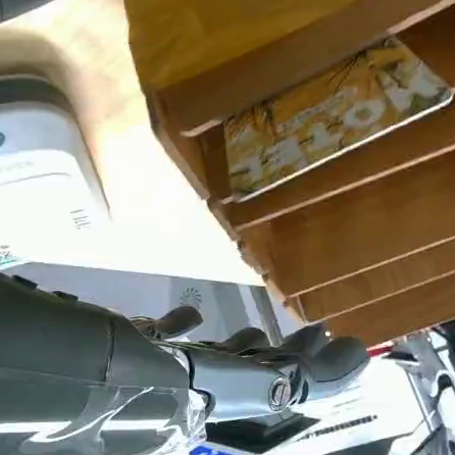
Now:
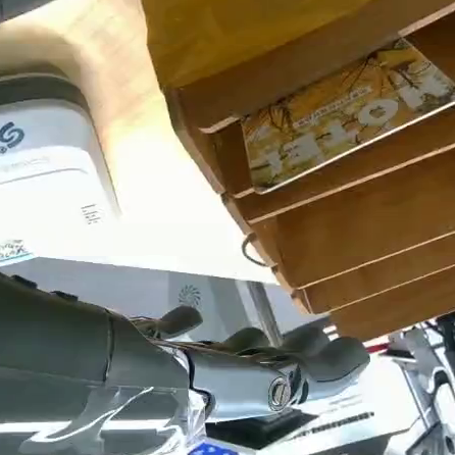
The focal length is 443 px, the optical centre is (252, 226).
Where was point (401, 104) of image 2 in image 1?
[388, 106]
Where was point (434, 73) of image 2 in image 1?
[423, 74]
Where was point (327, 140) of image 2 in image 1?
[311, 144]
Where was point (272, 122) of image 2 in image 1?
[255, 125]
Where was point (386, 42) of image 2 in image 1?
[374, 41]
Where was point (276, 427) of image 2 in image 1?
[278, 431]
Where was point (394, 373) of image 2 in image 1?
[397, 376]
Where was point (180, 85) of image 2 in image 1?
[160, 87]
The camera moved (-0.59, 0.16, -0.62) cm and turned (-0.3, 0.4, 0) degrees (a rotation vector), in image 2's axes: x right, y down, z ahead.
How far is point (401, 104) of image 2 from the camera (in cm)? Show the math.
In image 1: (388, 106)
Lens distortion: small
With the camera's turn undone = (388, 106) rotated by (0.3, -0.4, 0) degrees = (385, 104)
Disparity in x = 385 - 401 = -16 px
Pixels from centre = 385 - 252 = 133 px
Depth = (focal length · move right - pixels from centre · move ahead) / disparity = (443 · (-0.59) - 133 · (-0.62)) / (-16) = (-261.37 - (-82.46)) / (-16) = -178.91 / (-16) = 11.2 cm
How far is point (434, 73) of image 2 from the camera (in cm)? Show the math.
In image 1: (423, 74)
Lens distortion: small
With the camera's turn undone = (423, 74) rotated by (0.3, -0.4, 0) degrees = (420, 72)
Disparity in x = 420 - 434 = -14 px
Pixels from centre = 420 - 252 = 168 px
Depth = (focal length · move right - pixels from centre · move ahead) / disparity = (443 · (-0.59) - 168 · (-0.62)) / (-14) = (-261.37 - (-104.16)) / (-14) = -157.21 / (-14) = 11.2 cm
